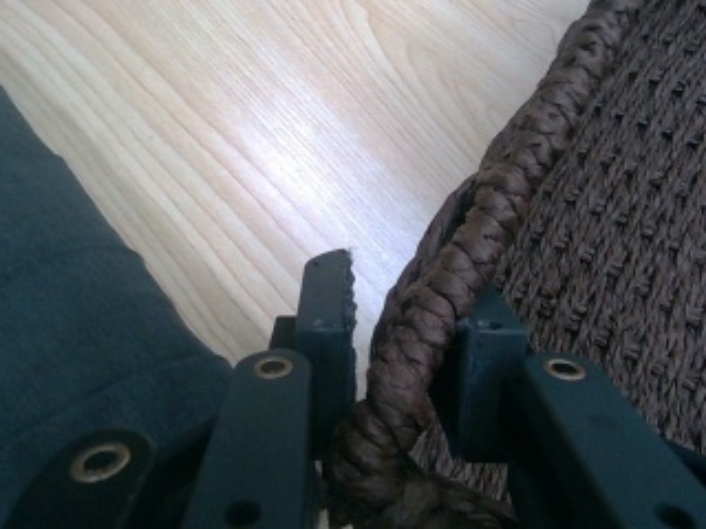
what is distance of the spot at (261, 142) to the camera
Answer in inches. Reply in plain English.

9 inches or so.

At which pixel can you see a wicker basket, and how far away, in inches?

(638, 186), 8 inches

